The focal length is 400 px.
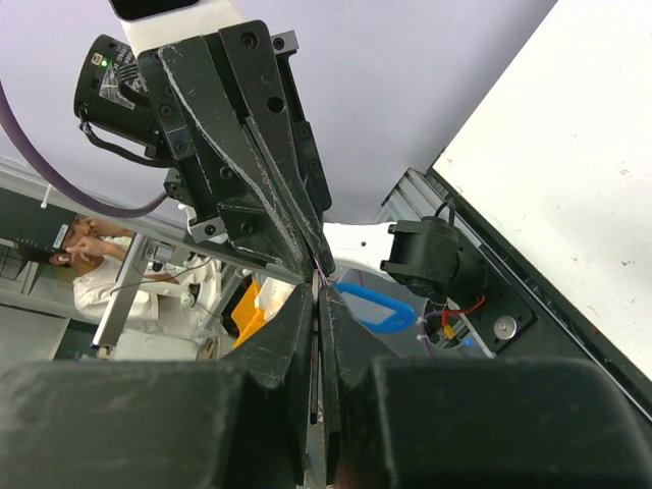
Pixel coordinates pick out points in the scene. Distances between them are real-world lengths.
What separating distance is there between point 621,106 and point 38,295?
2993 millimetres

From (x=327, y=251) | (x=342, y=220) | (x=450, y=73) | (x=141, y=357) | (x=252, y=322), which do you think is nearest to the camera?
(x=327, y=251)

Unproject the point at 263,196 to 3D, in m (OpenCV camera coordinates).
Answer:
(-0.024, -0.019, 0.159)

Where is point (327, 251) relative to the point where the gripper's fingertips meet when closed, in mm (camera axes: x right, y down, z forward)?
(4, -16, 1)

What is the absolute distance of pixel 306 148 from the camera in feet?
0.71

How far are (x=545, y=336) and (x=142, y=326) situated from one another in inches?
49.70

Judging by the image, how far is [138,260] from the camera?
2.839ft

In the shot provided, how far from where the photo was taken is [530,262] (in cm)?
48.7

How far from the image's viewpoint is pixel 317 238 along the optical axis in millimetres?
150

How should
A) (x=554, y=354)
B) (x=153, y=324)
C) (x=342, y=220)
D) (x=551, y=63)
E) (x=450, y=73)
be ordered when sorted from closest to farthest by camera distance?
(x=554, y=354) → (x=551, y=63) → (x=450, y=73) → (x=342, y=220) → (x=153, y=324)

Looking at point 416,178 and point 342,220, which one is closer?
point 416,178

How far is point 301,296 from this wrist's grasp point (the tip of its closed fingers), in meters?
0.02

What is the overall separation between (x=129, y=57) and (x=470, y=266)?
42.1 cm

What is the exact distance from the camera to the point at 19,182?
1.946 feet

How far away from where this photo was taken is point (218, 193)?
0.20 meters

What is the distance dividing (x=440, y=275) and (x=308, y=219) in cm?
32.3

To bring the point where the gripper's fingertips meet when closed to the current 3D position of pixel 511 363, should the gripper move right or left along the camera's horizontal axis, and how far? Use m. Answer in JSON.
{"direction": "right", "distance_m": 0.019}

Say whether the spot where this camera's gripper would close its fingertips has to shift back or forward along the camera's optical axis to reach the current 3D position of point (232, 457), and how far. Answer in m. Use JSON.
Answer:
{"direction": "back", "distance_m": 0.113}

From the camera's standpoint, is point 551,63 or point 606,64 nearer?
point 606,64

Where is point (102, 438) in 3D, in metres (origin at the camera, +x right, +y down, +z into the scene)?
(-0.016, 0.014, 0.029)

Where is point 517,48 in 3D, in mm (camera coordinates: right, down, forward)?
(326, -328, 669)

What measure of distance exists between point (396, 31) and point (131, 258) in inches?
26.40

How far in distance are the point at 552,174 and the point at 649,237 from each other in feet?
0.47

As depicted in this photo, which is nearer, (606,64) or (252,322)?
(606,64)

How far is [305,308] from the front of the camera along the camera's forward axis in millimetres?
116

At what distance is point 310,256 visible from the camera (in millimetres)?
150

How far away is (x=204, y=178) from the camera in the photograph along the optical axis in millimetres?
213
